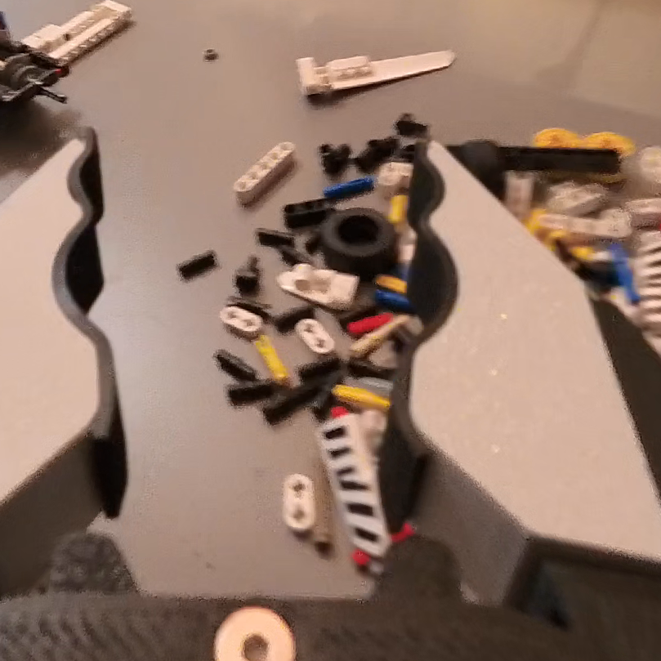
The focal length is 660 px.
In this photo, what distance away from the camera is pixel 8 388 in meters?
0.075

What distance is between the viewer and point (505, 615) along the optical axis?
6.0 cm

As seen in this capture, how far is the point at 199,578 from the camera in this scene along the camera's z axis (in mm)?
197

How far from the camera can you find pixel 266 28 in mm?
383

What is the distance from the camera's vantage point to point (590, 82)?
33.0 cm

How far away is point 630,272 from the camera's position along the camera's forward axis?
0.247 m
